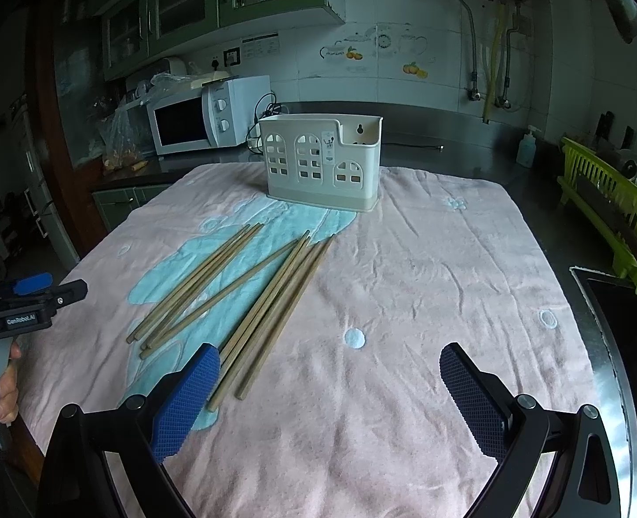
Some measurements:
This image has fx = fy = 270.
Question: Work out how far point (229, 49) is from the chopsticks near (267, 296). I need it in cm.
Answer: 123.5 cm

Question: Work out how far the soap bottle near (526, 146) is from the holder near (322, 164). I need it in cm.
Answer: 84.4 cm

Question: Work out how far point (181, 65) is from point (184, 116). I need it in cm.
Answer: 41.7 cm

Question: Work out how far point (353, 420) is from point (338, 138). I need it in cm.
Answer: 34.3 cm

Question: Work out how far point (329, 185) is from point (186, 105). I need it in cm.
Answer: 76.5 cm

